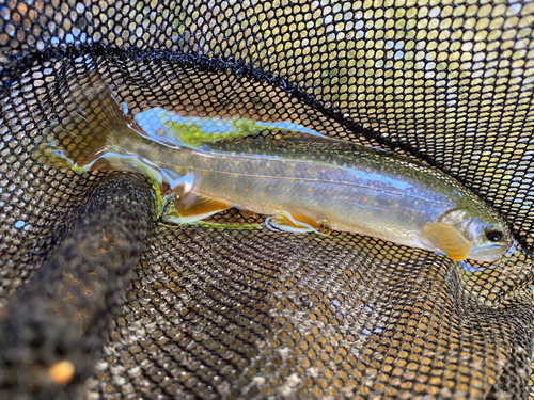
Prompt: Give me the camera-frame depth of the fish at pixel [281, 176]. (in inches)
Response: 8.1 inches

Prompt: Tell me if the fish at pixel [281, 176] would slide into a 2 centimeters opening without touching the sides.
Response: no

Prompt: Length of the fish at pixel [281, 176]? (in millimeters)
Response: 230 millimeters

